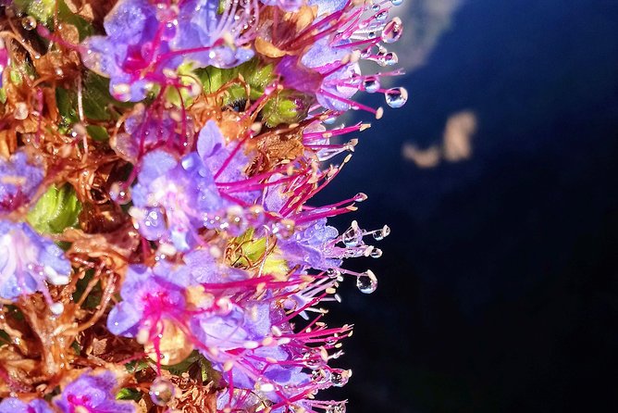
So how far away from us is the purple flower @ 189,190 in this picture?
8.5 cm

What is the depth value of the green sepal @ 237,91?
9.6 cm

For this image, determine the depth of the spot at pixel 161,206.
8.4 cm

I want to know how far the small green bud @ 55,210 is from the camera.
8.7 cm

how far away is the spot at pixel 105,265 from the camera in this shot
8.6 cm

Depth to the spot at pixel 178,143, please.
8.8 cm

Distance of the spot at pixel 135,234 from the lens?
8.6 cm

